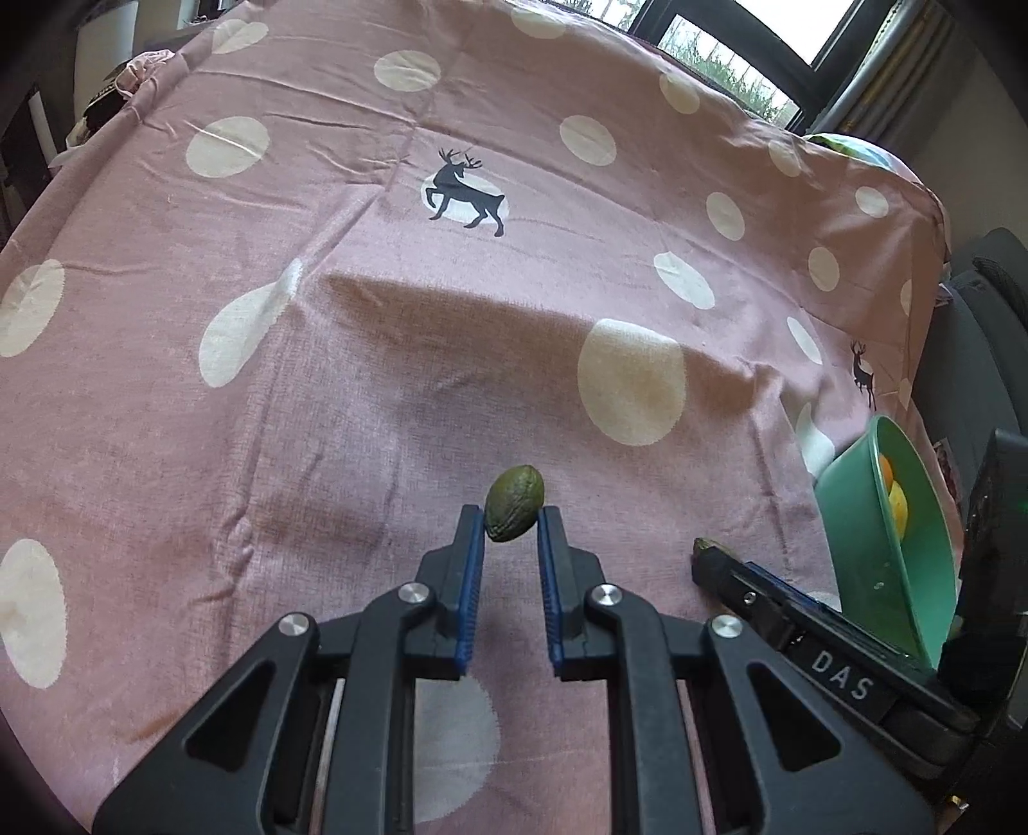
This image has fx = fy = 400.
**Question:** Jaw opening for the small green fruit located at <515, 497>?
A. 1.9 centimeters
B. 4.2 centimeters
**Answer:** A

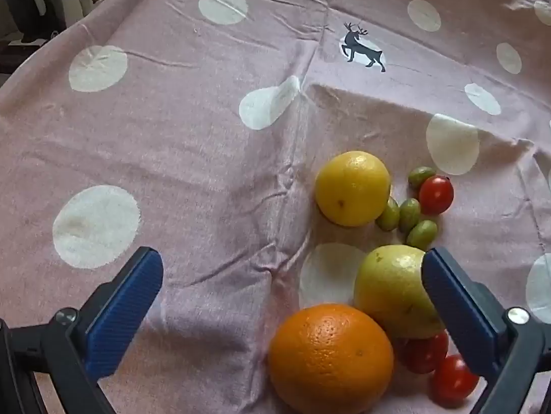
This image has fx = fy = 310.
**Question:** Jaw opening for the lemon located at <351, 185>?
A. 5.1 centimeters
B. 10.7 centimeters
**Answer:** A

